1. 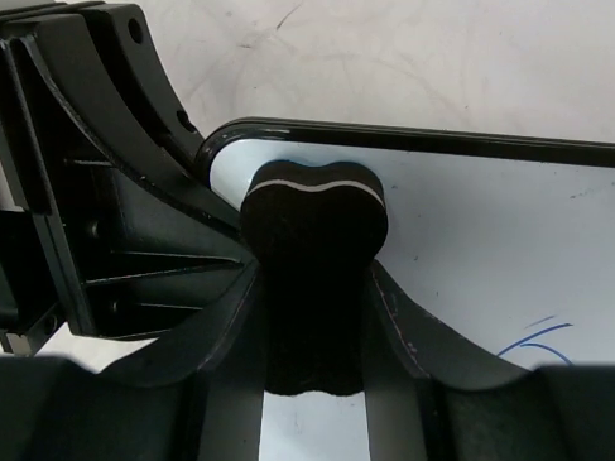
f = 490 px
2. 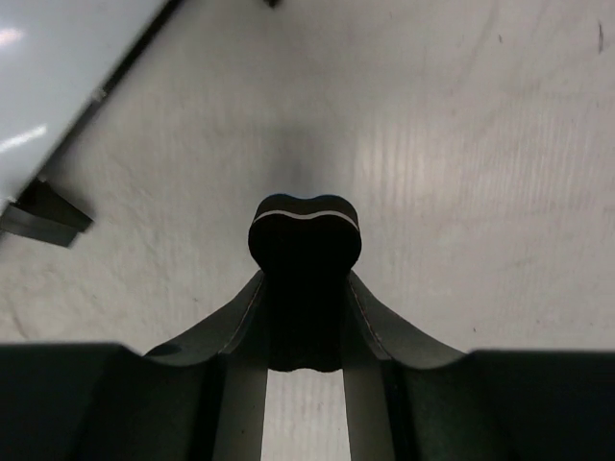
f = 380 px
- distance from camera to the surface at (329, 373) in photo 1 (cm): 15.2
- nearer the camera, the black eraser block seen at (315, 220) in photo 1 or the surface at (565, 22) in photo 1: black eraser block seen at (315, 220) in photo 1
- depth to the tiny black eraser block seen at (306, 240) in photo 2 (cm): 13.5
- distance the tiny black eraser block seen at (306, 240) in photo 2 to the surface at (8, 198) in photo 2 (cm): 14.5
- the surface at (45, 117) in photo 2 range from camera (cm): 16.0
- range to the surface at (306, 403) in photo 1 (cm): 21.1
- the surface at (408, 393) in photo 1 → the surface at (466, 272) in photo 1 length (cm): 9.5
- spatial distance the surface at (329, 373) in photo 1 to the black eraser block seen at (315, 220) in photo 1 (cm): 5.0
